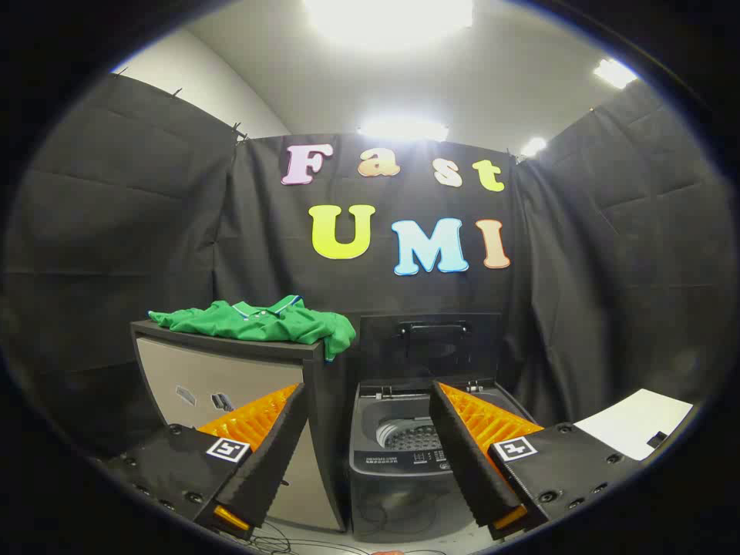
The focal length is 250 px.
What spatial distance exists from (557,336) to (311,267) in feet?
3.864

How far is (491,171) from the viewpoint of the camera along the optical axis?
1.265 meters

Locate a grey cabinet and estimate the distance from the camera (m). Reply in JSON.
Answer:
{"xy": [220, 385], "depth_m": 0.291}

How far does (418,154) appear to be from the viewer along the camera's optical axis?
1.251 metres

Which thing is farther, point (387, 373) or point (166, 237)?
point (166, 237)

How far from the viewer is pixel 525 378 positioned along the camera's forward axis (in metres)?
1.014

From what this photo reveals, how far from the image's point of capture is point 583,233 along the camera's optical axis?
823 mm

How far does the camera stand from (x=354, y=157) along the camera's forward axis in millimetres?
1246

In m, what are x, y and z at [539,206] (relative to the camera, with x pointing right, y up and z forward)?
(0.926, 0.459, 1.112)

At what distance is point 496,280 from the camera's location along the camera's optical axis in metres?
1.143

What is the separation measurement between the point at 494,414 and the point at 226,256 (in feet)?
3.934

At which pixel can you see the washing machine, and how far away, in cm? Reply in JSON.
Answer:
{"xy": [406, 438], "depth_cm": 48.2}

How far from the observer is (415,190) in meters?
1.210

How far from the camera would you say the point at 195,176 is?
90.0 centimetres

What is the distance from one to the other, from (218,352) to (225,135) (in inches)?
56.73

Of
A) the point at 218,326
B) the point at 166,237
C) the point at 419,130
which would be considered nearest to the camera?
the point at 218,326

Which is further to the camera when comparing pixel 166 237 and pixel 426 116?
pixel 426 116

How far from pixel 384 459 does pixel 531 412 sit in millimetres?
984

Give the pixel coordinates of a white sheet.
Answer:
[633, 420]

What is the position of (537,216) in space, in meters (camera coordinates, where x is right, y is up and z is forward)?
(0.900, 0.392, 1.108)
